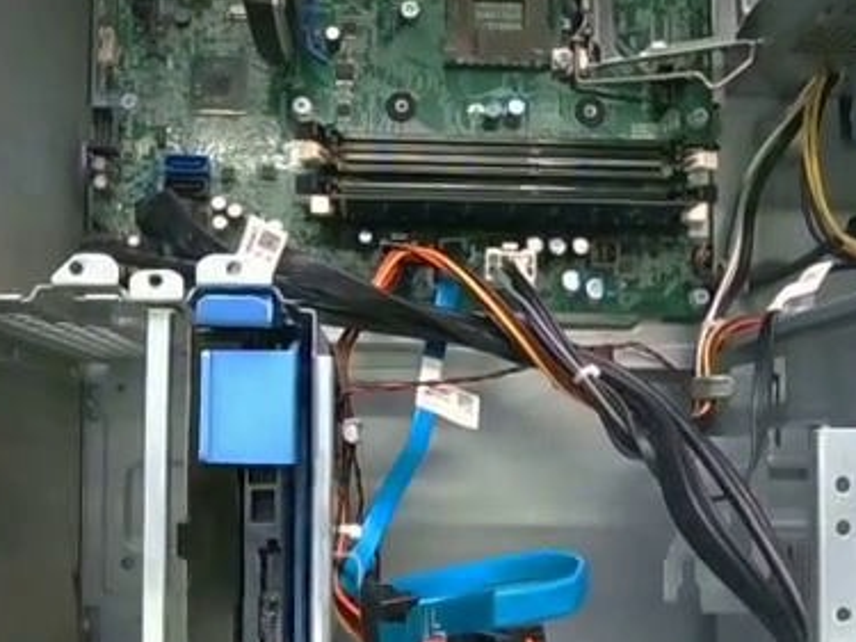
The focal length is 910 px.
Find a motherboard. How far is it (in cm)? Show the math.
Location: (469, 60)
Edge pixels: (94, 68), (716, 98)
Span in pixels = sqrt((716 - 94)^2 + (98 - 68)^2) = 623 px
True span ≈ 24.5 cm
Depth = focal length * true span / span in pixels = 910 * 24.5 / 623 = 35.8 cm
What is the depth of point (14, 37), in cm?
26.7
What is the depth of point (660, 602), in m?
0.370
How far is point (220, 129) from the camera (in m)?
0.350
